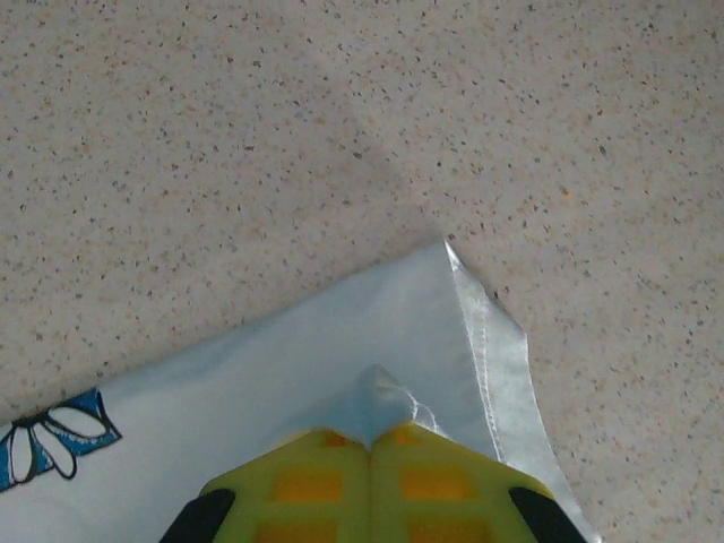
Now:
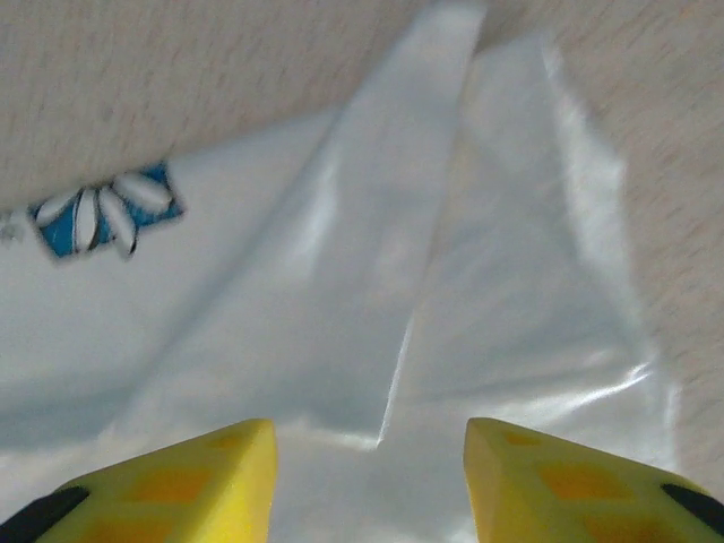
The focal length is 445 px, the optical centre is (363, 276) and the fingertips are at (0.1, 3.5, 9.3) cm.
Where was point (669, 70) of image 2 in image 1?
[556, 249]
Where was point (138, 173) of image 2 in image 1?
[72, 403]
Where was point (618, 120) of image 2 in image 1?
[518, 298]
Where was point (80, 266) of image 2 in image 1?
[20, 494]
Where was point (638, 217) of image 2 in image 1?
[548, 381]
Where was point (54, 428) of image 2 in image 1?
out of view
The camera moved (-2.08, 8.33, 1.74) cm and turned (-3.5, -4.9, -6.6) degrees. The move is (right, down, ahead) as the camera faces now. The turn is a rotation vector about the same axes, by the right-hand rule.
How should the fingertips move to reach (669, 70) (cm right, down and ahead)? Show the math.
In image 1: (556, 249)
Lens distortion: small
Corrected for the turn = (556, 249) rotated by (3.5, 4.9, 6.6) degrees = (607, 246)
Disparity in y = 246 - 70 = 176 px
Pixels from centre = 246 - 276 = -30 px
Depth = (focal length * move down - pixels from centre * move ahead) / disparity = (445 * 8.33 - (-30) * 1.74) / 176 = (3706.85 - (-52.2)) / 176 = 3759.05 / 176 = 21.4 cm
Right of the camera ≈ 14.9 cm
Down from the camera ≈ -10.0 cm
Offset = (right, down, depth) - fingertips = (14.9, -10.0, 21.4) - (0.1, 3.5, 9.3) = (14.8, -13.5, 12.1) cm
If I closed now, would that point be between the fingertips? no
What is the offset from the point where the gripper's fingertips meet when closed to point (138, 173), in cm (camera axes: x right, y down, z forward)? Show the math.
In image 1: (72, 403)
Lens distortion: small
Corrected for the turn = (72, 403) rotated by (3.5, 4.9, 6.6) degrees = (117, 339)
Disparity in y = 339 - 173 = 166 px
Pixels from centre = 339 - 276 = 63 px
Depth = (focal length * move down - pixels from centre * move ahead) / disparity = (445 * 8.33 - 63 * 1.74) / 166 = (3706.85 - 109.62) / 166 = 3597.23 / 166 = 21.7 cm
Right of the camera = (x - centre x) * depth / focal length = (138 - 363) * 21.7 / 445 = -11.0 cm
Down from the camera = (y - centre y) * depth / focal length = (173 - 276) * 21.7 / 445 = -5.0 cm
Offset = (right, down, depth) - fingertips = (-11.0, -5.0, 21.7) - (0.1, 3.5, 9.3) = (-11.1, -8.5, 12.4) cm
If I closed now, would that point be between the fingertips? no
